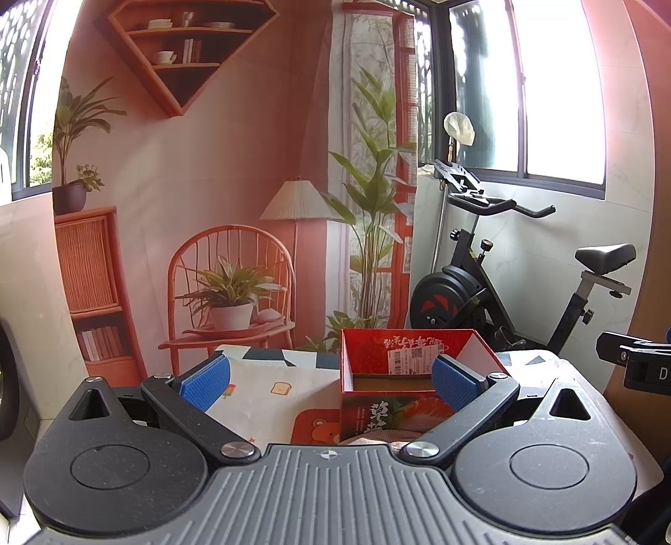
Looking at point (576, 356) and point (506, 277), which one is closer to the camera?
point (576, 356)

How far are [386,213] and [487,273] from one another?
2.228ft

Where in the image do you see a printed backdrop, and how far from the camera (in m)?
(210, 189), 0.741 m

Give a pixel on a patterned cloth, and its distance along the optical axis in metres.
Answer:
(269, 377), 0.642 metres

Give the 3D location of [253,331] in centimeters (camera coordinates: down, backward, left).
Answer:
(14.2, -92.7, 23.0)

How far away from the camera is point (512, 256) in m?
1.21

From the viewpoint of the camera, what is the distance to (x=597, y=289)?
84.8 cm

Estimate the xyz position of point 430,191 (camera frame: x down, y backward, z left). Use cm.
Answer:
(-45.4, -142.8, -49.5)

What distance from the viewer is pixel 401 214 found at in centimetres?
104.6

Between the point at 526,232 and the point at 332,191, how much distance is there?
855 mm

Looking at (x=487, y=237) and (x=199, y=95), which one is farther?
(x=487, y=237)

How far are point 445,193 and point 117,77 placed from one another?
57.54 inches

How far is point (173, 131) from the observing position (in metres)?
0.65

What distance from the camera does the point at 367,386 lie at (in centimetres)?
61.0

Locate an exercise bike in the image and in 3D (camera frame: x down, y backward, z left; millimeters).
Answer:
(478, 278), at (-23, -1135, -585)

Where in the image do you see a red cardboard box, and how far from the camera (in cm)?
(403,377), 63.4 cm

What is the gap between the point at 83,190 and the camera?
22.71 inches

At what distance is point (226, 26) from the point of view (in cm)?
58.0

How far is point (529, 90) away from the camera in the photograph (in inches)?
42.06

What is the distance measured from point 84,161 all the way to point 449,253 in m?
1.52

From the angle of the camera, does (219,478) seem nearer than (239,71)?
Yes
